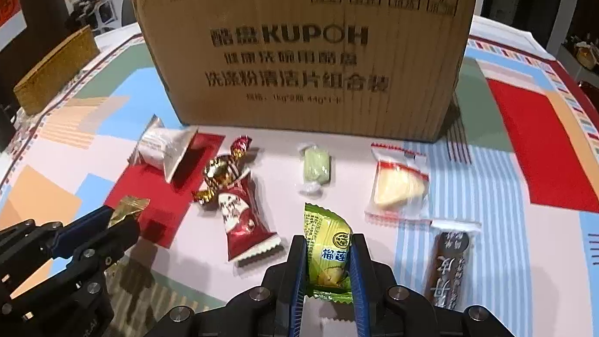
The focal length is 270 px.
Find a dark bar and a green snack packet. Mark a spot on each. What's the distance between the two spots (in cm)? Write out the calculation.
Dark bar: pixel (450, 269), depth ~ 12.4 cm
Green snack packet: pixel (329, 249), depth ~ 10.8 cm
Difference across the image ~ 6.7 cm
Depth difference = 12.4 - 10.8 = 1.6 cm
Distance = sqrt(difference across the image**2 + depth difference**2) = sqrt(6.7**2 + 1.6**2) = 6.9 cm
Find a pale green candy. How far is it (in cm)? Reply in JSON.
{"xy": [317, 166], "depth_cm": 17.8}
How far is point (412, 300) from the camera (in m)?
0.072
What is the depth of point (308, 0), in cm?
12.5
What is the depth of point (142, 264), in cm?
14.3
